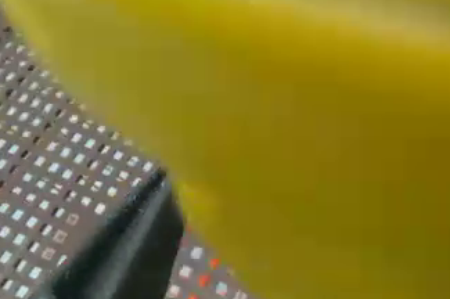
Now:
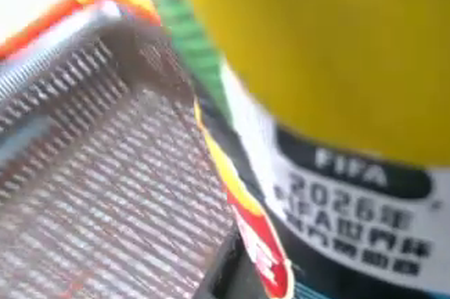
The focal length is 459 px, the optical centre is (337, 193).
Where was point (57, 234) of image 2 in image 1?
out of view
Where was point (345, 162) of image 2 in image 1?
moved
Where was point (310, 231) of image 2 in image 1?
moved
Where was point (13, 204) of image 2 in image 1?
out of view
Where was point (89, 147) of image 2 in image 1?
out of view
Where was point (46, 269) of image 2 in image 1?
out of view
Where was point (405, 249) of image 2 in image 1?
moved
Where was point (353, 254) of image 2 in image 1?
moved
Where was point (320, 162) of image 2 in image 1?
moved
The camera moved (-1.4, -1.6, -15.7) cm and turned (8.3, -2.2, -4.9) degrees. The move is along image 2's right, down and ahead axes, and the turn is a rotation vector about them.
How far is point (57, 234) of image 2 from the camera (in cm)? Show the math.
Match in image 1: out of view, so can't triangulate
Depth: about 43.4 cm
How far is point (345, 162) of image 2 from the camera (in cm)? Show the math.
Match in image 1: it moved, so can't triangulate
Depth: about 4.2 cm
